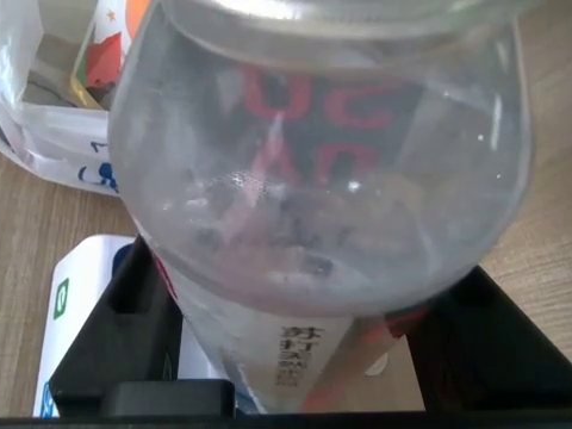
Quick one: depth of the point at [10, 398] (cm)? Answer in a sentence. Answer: I'd say 17.1 centimeters.
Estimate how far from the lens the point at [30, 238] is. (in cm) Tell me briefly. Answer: Around 20.4 centimeters.
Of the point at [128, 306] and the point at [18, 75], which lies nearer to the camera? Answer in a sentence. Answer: The point at [128, 306] is in front.
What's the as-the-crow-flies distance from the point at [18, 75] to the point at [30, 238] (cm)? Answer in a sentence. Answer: That's roughly 9.0 centimeters.
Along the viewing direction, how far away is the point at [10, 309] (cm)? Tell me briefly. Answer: Maybe 18.5 centimeters.
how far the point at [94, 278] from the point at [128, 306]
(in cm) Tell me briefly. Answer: Looks like 10.0 centimeters.
